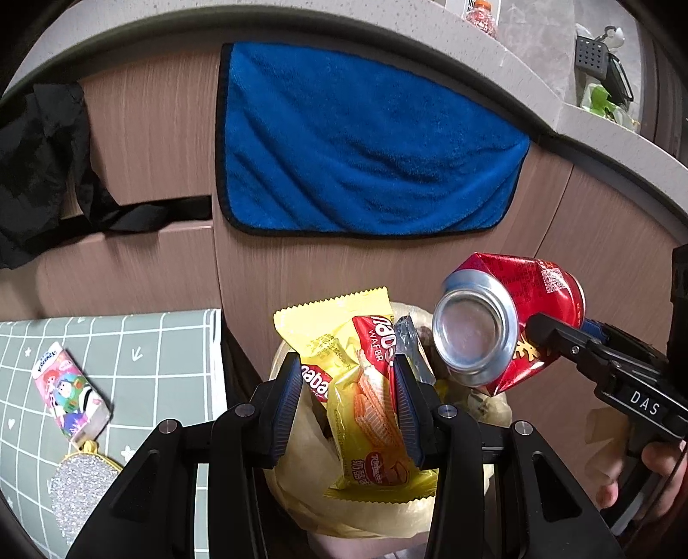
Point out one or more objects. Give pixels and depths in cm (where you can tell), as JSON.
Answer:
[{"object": "yellow bag", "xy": [366, 516], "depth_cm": 13.6}, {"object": "black cloth", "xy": [39, 172]}, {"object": "yellow wafer wrapper", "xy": [366, 409], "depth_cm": 10.7}, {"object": "green checked mat", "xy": [142, 357], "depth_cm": 18.9}, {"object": "colourful packet", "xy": [69, 396]}, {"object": "silver scrubber", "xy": [82, 486]}]

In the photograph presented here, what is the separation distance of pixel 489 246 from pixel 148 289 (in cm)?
45.5

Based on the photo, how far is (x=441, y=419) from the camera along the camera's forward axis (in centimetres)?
7.1

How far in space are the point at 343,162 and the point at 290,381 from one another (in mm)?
183

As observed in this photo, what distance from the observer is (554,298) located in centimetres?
12.6

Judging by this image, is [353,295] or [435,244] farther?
[435,244]

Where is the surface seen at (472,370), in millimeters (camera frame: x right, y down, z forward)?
(67, 42, 123)

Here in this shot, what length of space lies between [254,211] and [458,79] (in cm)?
24.0

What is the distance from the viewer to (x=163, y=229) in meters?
0.194

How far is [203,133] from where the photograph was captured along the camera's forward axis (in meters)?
0.157

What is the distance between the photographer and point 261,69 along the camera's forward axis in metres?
0.134

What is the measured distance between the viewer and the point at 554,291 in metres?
0.126

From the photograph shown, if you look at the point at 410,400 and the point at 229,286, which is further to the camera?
the point at 229,286

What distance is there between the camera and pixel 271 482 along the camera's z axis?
161 millimetres

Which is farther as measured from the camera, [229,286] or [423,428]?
[229,286]

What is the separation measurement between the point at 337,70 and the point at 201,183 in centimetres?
14.4

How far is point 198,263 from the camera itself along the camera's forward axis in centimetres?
22.7

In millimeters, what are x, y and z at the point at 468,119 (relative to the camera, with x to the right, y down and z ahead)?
(128, -178, 210)
